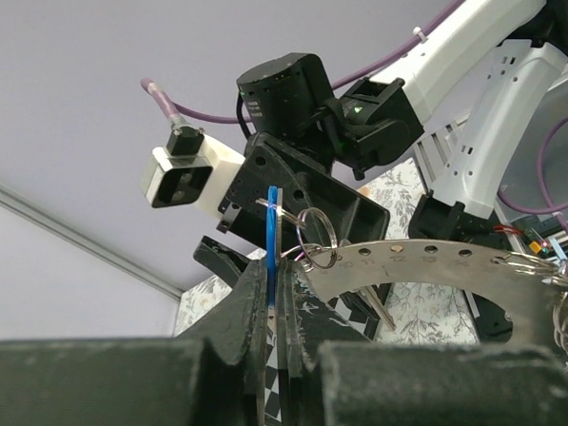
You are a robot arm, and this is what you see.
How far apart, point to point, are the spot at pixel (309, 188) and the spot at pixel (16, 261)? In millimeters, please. roughly 831 millimeters
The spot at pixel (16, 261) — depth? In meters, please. roughly 0.855 meters
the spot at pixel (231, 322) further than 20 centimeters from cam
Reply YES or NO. NO
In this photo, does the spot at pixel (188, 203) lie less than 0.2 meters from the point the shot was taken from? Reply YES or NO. NO
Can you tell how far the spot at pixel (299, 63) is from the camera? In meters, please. roughly 0.324 meters
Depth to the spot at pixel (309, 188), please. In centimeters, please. roughly 27.3 centimeters
